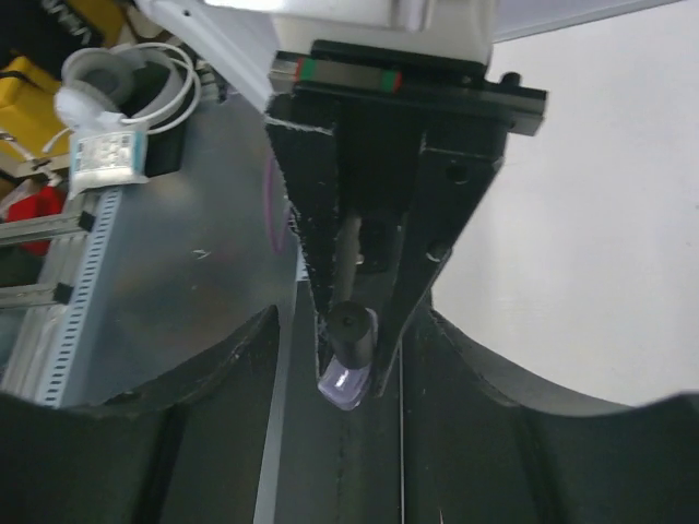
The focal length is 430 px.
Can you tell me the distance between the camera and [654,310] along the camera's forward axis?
0.400 m

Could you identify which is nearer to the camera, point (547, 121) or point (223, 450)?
point (223, 450)

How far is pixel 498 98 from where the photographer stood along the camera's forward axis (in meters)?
0.110

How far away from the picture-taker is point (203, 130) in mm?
693

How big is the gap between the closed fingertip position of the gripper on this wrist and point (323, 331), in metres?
0.026

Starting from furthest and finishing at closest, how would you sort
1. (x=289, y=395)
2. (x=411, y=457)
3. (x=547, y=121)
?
(x=547, y=121)
(x=289, y=395)
(x=411, y=457)

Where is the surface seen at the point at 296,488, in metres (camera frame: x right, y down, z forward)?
(-0.055, 0.223, 0.427)

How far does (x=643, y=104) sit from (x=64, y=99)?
0.786m

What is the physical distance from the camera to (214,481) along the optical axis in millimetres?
67

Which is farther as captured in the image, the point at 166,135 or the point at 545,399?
the point at 166,135

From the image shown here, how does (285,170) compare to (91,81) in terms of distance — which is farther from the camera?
(91,81)

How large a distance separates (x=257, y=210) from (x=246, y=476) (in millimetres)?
532

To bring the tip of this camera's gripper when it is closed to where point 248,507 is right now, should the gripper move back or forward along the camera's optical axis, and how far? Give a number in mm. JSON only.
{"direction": "back", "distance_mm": 62}

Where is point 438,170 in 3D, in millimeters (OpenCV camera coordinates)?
(24, -27, 117)

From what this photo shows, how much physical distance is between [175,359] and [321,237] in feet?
1.492

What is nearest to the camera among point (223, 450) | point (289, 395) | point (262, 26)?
point (223, 450)

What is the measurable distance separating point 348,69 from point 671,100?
1.752ft

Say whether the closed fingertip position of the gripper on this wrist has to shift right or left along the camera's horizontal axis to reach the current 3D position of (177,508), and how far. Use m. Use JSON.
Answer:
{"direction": "left", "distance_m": 0.023}

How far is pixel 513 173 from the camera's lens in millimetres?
505

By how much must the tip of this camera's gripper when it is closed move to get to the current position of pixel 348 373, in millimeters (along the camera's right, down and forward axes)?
(1, 24, 18)

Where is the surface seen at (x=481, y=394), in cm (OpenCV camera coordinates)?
(2.3, 2.3, 7.5)

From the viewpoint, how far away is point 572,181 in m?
0.477

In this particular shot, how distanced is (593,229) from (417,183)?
0.404 meters

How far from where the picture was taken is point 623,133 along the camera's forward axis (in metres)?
0.481

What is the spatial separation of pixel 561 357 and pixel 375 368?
30.6cm

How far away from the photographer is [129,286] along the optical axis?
1.994ft

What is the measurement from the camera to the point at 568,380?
39.9 cm
